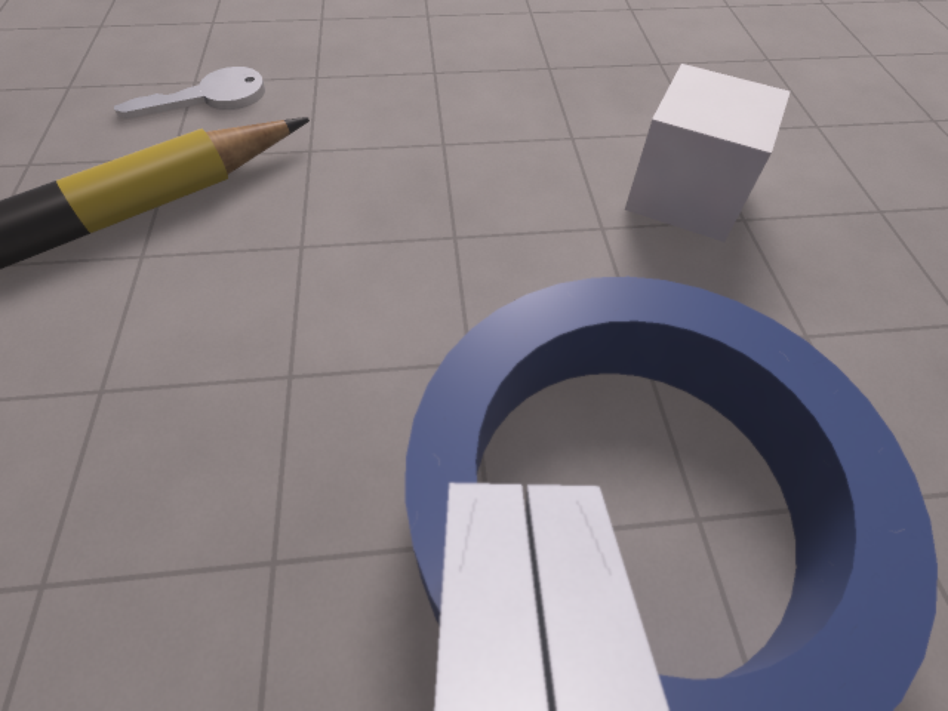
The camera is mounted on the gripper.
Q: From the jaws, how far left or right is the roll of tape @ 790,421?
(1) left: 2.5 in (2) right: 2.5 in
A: 2
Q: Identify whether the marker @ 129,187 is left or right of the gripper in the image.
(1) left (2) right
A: 1
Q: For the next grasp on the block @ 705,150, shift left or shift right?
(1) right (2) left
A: 1
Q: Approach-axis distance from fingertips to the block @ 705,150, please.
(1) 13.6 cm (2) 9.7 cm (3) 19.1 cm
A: 2
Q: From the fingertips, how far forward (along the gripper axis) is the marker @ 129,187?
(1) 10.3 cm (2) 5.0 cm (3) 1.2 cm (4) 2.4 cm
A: 1
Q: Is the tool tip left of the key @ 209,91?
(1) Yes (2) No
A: 2
